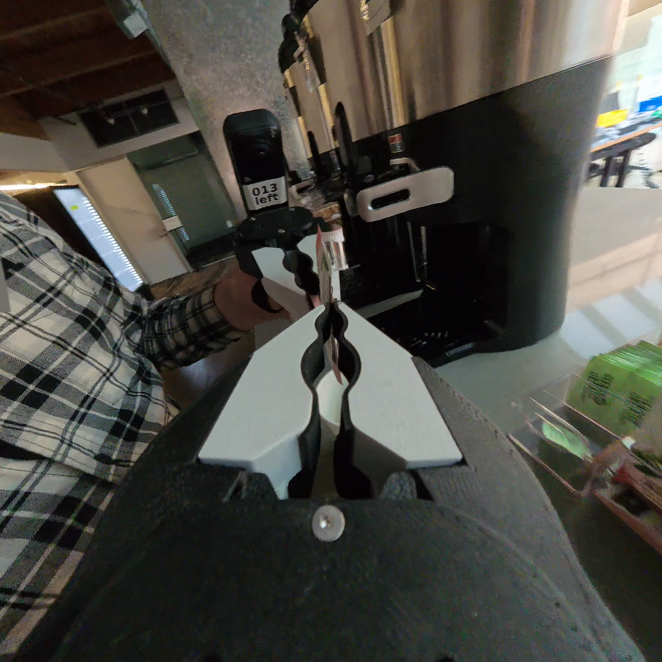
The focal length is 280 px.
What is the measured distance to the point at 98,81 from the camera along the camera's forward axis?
4539 mm

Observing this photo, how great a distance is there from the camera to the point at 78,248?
3.819m

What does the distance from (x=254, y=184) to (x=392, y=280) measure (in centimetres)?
43.1

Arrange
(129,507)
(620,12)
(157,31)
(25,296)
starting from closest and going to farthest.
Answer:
(129,507) → (25,296) → (620,12) → (157,31)

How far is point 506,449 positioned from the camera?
0.066 meters

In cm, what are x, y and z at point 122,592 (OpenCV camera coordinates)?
(-3.1, 3.9, 4.1)

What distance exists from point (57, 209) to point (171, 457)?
519.9cm

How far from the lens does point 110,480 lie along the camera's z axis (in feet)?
0.671

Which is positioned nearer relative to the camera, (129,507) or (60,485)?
(129,507)

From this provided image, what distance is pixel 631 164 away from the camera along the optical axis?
3285 millimetres

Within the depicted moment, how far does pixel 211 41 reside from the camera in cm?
100.3

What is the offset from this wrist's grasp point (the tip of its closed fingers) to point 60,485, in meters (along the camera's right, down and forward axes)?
(-0.175, 0.115, 0.027)

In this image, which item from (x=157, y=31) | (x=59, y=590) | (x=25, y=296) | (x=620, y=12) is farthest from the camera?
(x=157, y=31)

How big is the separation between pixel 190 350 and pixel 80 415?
0.195 metres

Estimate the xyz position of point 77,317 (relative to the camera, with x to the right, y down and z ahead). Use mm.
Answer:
(-226, -12, 247)

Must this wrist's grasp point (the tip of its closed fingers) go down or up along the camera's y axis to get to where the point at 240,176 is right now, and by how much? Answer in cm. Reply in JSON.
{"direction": "up", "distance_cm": 11.9}

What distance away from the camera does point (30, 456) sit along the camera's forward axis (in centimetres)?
17.2

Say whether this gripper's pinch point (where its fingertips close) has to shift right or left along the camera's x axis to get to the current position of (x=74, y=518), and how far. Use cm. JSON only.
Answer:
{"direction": "left", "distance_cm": 16.7}

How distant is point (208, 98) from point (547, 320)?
1.361 metres

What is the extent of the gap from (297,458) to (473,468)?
0.041m

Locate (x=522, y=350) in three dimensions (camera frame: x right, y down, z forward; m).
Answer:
(0.273, 0.027, 0.396)

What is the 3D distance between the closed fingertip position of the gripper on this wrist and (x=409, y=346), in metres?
0.319

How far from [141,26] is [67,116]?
4133 millimetres

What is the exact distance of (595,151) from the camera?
262.0 cm

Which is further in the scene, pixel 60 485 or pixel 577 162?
pixel 577 162

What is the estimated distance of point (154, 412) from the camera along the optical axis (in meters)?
0.266

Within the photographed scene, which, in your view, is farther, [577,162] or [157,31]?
[157,31]
